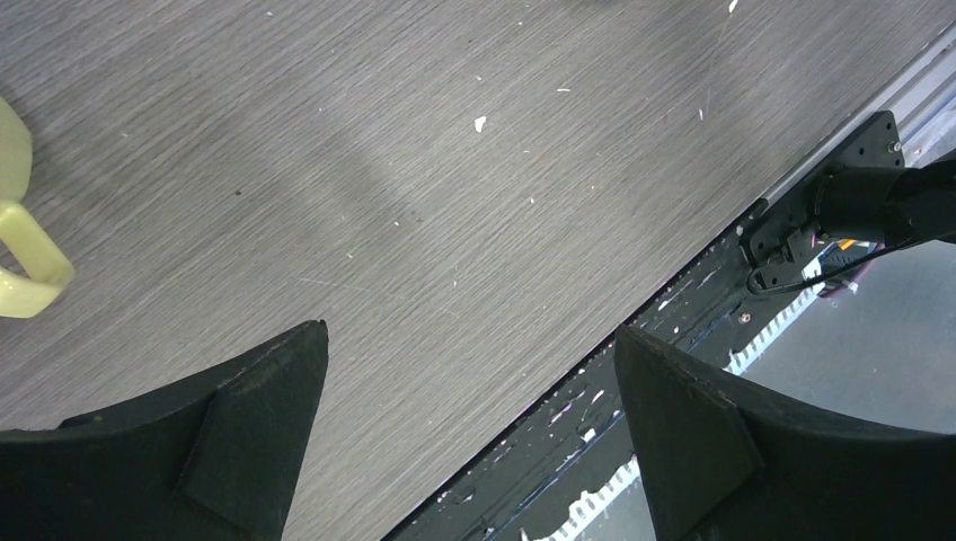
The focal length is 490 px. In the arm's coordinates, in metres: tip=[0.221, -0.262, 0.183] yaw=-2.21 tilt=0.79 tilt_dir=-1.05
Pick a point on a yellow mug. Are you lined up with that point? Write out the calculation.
Yellow mug: at (31, 292)
Where the gripper would land if lowered straight down: (370, 261)
Offset right in the image ≈ -0.132 m
Offset up in the image ≈ 0.008 m, ignoring height (the point only appears below the landing spot because of the viewpoint)
Image right, in the arm's axes = (cos(yaw), sin(yaw)) = (cos(-2.21), sin(-2.21)) = (-0.597, -0.803)
Image up, in the arm's axes = (-sin(yaw), cos(yaw)) = (0.803, -0.597)
Move = offset right × image right + offset up × image up = -0.132 × (-0.597, -0.803) + 0.008 × (0.803, -0.597) = (0.085, 0.101) m
Target = tip + move = (0.221, -0.262) + (0.085, 0.101) = (0.306, -0.161) m
Distance to move = √(0.085² + 0.101²) = 0.132 m
Lined up (within 0.02 m)? 0.132 ≥ 0.02, so no
